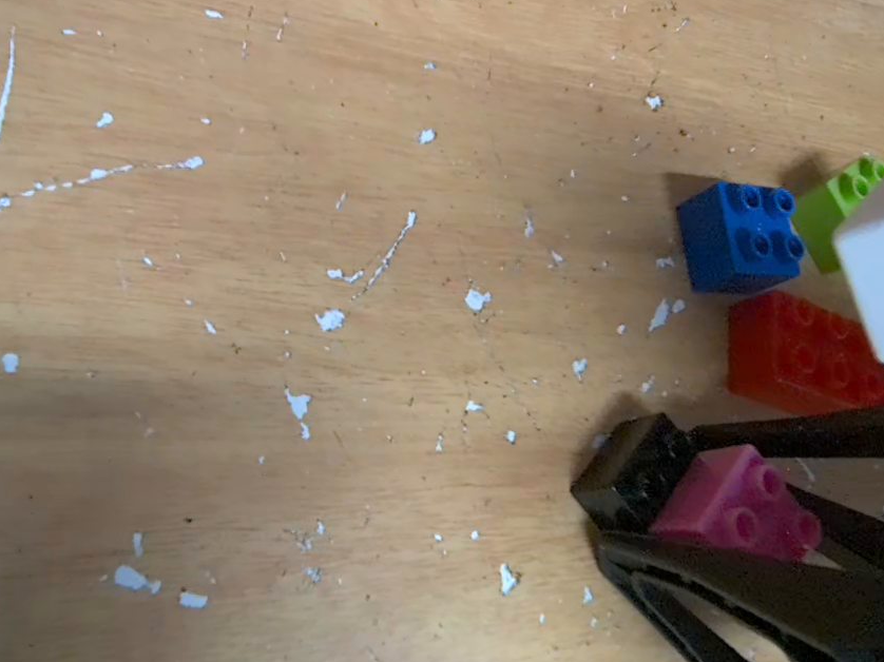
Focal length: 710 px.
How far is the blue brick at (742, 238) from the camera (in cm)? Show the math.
Real span ~ 3.6 cm
Opposite edges: (731, 184), (753, 292)
Apparent span = sqrt((753 - 731)**2 + (292 - 184)**2) = 110 px
Depth = focal length * real span / apparent span = 710 * 3.6 / 110 = 23.2 cm
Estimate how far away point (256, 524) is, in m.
0.185
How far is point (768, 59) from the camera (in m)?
0.301
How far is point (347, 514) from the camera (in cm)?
19.4
